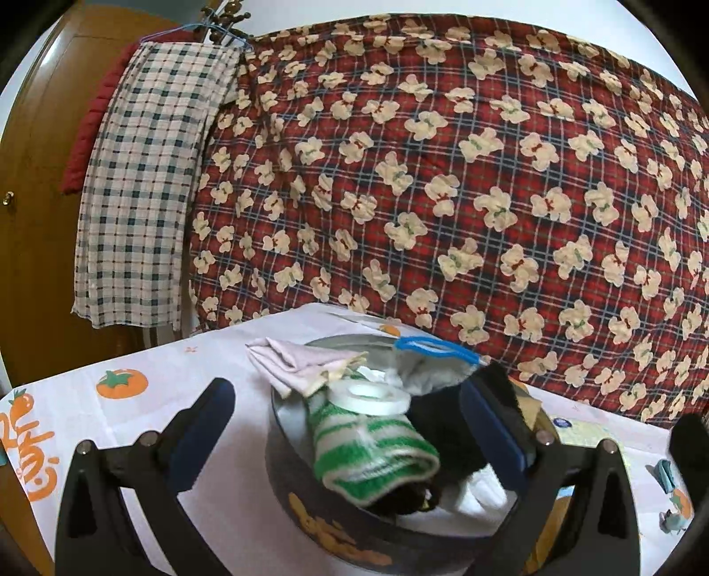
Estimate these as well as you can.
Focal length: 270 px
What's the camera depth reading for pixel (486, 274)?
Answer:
Estimated at 40.5 cm.
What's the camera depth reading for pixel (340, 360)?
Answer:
Estimated at 21.7 cm.
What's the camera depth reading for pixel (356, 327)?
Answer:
Estimated at 51.7 cm.
